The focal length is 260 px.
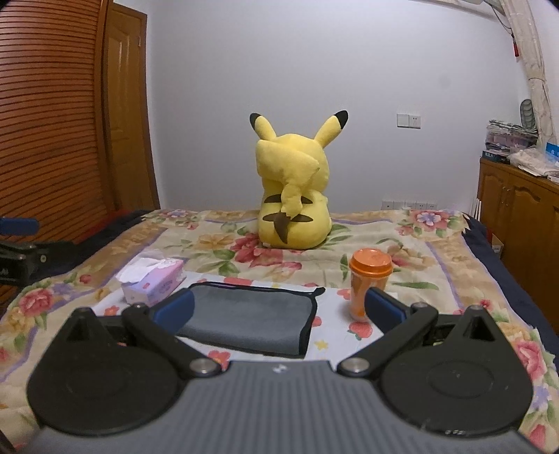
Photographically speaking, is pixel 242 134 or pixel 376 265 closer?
pixel 376 265

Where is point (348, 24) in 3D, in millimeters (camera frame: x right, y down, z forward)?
(444, -1357, 1274)

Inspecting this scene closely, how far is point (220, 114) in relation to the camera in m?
1.689

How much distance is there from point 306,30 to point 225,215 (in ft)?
4.447

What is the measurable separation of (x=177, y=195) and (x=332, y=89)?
1442 millimetres

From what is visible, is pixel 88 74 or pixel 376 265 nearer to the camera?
pixel 376 265

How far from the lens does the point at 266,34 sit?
1.402m

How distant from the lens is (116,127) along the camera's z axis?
1.457m

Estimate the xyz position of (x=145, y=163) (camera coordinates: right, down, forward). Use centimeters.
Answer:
(-108.6, -52.6, 182.0)

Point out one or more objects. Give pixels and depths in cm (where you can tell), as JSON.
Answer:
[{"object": "tissue box", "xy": [153, 280], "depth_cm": 52.0}, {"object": "lidded cup", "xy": [369, 279], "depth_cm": 41.7}, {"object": "folded towel", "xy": [244, 317], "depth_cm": 48.1}, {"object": "bed", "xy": [436, 258], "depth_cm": 68.9}, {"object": "cabinet", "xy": [521, 217]}, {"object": "wall", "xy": [314, 70], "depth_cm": 145.6}]

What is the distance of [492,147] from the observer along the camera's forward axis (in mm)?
1247

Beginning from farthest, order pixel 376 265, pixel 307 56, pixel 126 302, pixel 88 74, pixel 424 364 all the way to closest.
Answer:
pixel 307 56 > pixel 88 74 > pixel 126 302 > pixel 376 265 > pixel 424 364

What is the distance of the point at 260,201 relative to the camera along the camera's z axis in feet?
6.211

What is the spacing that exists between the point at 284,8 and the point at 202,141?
3.837 ft

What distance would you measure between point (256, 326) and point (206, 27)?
6.597ft

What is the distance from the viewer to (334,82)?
4.808ft

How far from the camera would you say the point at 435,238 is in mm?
806

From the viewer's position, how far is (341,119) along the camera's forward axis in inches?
31.47
